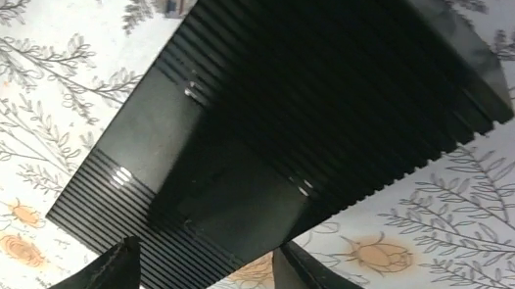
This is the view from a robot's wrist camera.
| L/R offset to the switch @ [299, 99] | 0.02 meters right |
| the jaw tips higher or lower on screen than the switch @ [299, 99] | lower |
